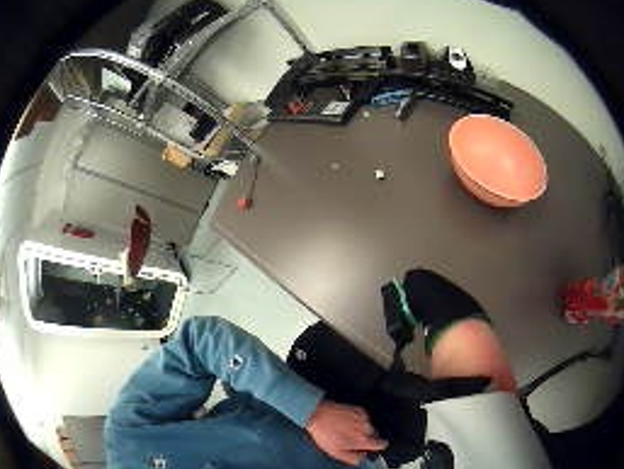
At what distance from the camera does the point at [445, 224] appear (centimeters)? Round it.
27cm.
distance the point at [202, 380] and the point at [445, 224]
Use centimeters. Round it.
51cm.
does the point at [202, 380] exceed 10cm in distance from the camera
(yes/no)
Yes.
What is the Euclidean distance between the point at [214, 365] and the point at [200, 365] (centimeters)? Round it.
4cm.
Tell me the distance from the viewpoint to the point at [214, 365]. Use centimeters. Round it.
26cm.
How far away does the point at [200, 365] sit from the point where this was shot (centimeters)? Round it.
26cm.
